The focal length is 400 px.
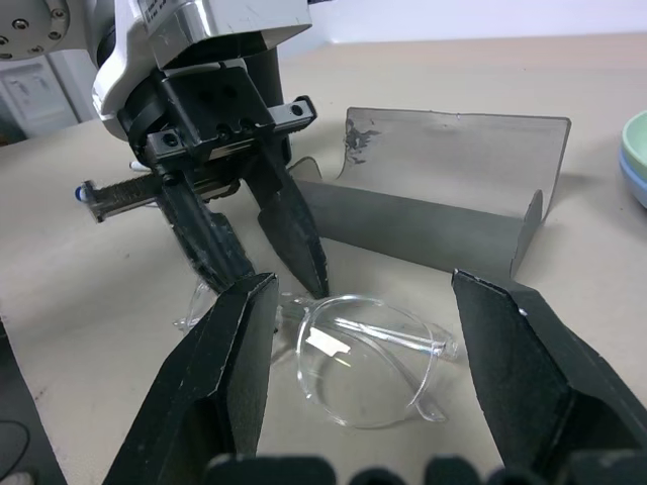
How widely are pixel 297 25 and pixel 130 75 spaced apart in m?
0.07

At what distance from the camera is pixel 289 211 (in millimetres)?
172

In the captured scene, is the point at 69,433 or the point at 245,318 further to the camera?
the point at 69,433

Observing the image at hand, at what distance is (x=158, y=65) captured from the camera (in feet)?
0.44

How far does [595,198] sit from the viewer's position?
0.23 m

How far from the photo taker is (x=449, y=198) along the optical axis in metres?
0.26

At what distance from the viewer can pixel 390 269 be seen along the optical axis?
209 millimetres

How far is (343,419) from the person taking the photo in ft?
0.48

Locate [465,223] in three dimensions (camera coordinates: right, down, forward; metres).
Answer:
(0.068, -0.008, 0.187)

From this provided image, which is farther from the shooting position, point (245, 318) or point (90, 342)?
point (90, 342)

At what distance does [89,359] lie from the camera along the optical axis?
0.19 m

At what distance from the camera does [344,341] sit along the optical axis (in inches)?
6.88

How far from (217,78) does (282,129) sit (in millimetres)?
34

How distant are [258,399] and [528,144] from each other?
0.689 ft

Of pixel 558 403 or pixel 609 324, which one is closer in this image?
pixel 558 403

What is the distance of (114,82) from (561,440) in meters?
0.17

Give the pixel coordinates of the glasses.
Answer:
[364,358]

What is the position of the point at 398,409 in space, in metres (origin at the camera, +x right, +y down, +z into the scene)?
(0.029, 0.062, 0.145)
